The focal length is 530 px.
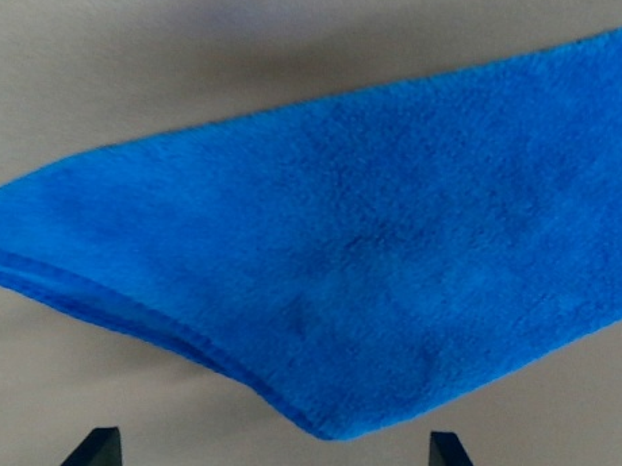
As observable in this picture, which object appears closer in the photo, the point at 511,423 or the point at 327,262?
the point at 327,262

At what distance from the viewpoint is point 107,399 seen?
0.200 metres

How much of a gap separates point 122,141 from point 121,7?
0.037 meters

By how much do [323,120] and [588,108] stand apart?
0.258ft

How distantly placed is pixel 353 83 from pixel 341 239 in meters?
0.048

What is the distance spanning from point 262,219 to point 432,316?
0.065 metres

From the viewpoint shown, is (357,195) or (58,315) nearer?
(357,195)

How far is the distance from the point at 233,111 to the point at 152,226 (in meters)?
0.043

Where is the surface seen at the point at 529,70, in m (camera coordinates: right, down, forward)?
(0.063, -0.047, 0.151)

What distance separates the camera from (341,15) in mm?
148

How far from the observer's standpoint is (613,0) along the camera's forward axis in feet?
0.488

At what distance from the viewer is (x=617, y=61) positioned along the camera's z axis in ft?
0.496

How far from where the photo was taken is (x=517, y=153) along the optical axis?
158 mm

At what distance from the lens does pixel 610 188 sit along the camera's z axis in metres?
0.163

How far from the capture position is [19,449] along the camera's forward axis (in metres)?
0.209

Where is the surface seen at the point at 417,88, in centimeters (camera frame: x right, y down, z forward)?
(3.1, -4.2, 15.3)

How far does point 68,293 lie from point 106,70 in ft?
0.230

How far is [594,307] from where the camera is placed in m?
0.174

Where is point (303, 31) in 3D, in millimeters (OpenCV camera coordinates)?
(-2, -57, 149)

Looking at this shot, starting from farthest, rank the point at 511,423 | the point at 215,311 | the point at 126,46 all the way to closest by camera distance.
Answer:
1. the point at 511,423
2. the point at 215,311
3. the point at 126,46

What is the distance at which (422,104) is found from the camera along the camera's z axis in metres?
0.153

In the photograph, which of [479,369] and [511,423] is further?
[511,423]

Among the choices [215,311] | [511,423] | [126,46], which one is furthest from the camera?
[511,423]
